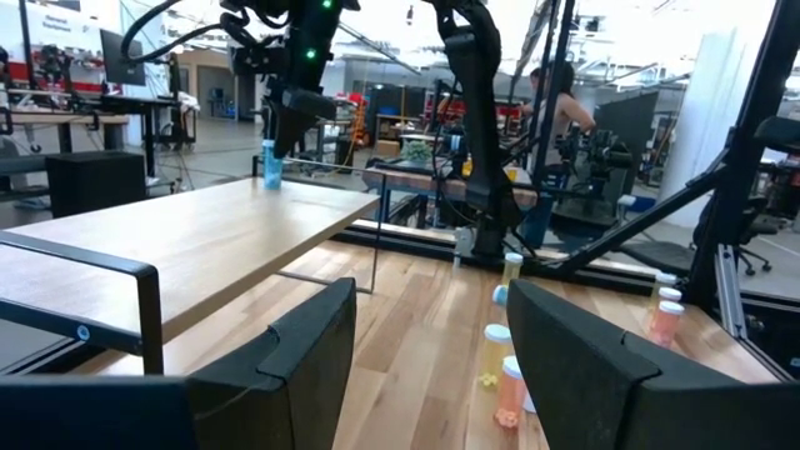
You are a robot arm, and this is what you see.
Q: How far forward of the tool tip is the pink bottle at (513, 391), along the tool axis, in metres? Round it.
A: 0.18
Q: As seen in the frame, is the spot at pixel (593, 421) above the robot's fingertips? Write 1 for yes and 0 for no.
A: 0
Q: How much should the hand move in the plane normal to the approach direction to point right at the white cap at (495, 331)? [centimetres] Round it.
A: right by 8; down by 18
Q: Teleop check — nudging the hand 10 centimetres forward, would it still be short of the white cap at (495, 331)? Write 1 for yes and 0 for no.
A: 1
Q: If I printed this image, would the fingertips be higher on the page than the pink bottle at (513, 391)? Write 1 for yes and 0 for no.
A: 1
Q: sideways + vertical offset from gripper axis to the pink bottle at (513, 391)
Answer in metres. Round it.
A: right by 0.08; down by 0.20
